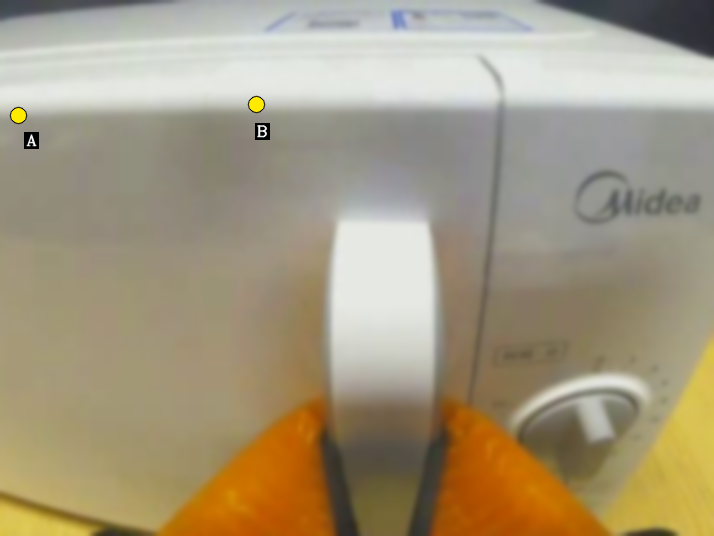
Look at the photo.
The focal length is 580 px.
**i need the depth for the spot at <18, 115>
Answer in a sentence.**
It's 0.105m away.

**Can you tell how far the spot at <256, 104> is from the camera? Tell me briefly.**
Approximately 0.103m.

